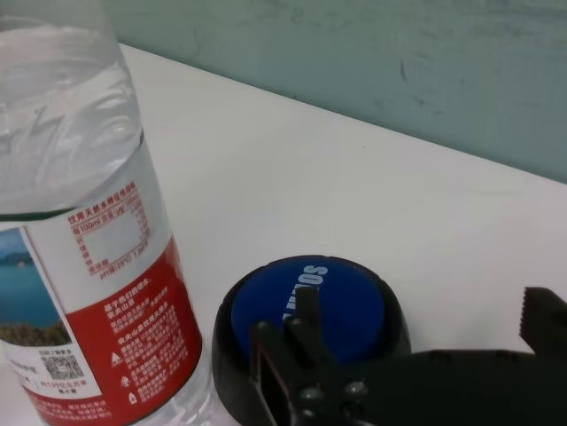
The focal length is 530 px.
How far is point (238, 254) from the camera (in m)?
0.32
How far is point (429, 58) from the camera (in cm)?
37.8
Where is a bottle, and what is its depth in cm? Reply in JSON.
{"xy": [101, 342], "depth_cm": 16.0}
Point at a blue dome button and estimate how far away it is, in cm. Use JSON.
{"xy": [351, 302], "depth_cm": 22.1}
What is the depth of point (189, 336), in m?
0.19
